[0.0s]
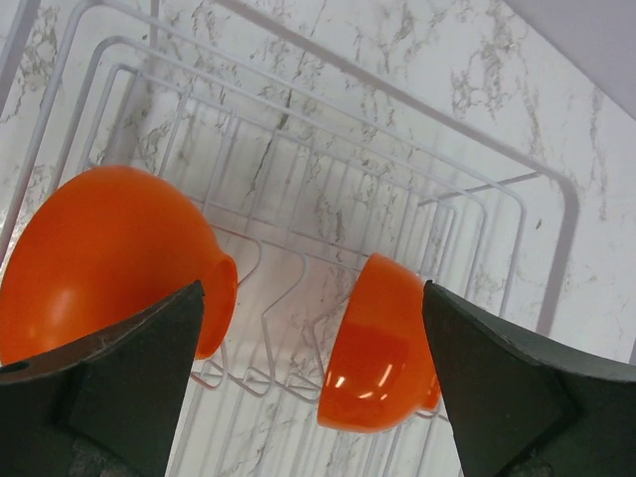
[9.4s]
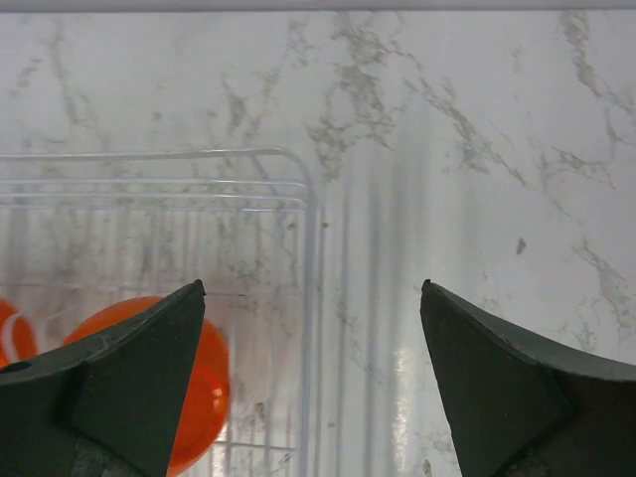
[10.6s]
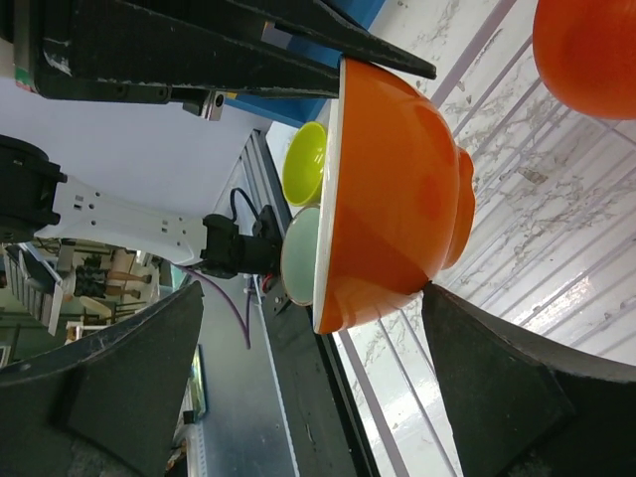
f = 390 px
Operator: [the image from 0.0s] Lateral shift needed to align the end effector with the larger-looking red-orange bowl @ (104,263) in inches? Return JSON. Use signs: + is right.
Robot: {"right_in": -2.9}
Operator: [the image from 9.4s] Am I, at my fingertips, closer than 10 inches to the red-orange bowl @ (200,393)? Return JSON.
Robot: {"answer": true}
